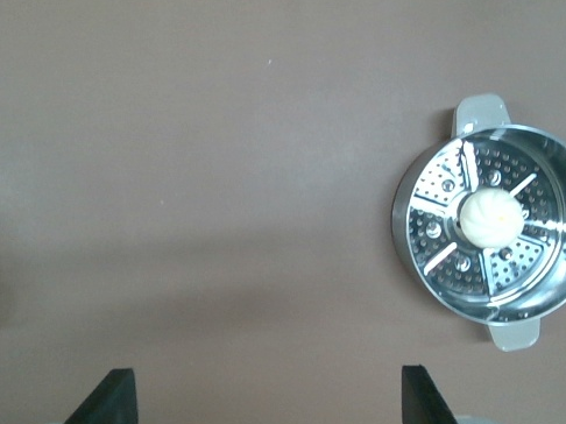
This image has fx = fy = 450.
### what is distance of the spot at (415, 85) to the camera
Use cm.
Maybe 58.0 centimetres.

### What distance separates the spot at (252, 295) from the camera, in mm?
605 millimetres.

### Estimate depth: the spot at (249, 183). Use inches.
23.4 inches or so.

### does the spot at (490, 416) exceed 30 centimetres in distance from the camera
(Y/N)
Y

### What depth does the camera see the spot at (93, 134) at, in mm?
About 592 millimetres.

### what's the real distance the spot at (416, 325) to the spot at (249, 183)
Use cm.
Around 29.5 centimetres.

